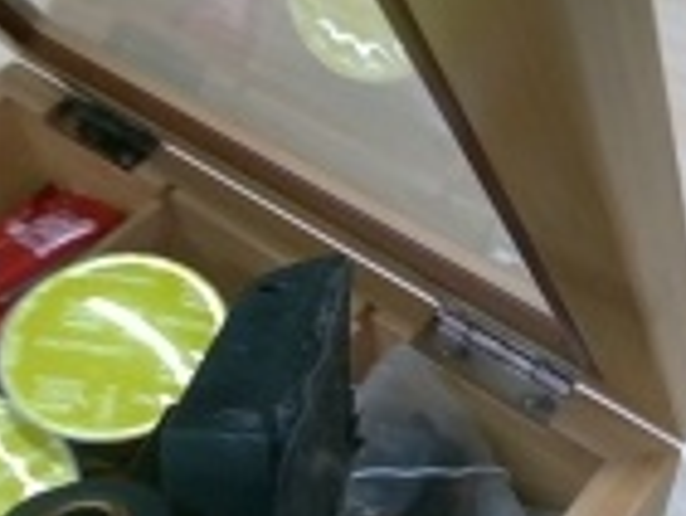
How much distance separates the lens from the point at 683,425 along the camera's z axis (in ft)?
0.72

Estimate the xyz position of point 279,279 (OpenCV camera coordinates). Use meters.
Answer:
(-0.005, 0.002, 0.099)

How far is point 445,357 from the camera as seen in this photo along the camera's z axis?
0.808 ft

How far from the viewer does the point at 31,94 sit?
32.1 centimetres

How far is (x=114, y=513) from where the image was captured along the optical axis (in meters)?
0.07

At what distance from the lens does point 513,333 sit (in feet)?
0.81

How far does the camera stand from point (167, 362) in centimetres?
25.4

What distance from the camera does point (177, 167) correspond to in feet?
0.96

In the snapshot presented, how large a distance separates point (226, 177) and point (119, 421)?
7.5cm

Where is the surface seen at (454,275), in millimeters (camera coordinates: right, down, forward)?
(27, 4, 251)

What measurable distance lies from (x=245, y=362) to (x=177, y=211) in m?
0.21

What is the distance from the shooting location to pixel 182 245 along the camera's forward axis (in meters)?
0.30

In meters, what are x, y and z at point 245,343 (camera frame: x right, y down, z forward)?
(-0.007, 0.007, 0.086)

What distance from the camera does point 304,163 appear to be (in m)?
0.27

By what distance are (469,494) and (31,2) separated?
0.19 m

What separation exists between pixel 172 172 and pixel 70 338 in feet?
0.19
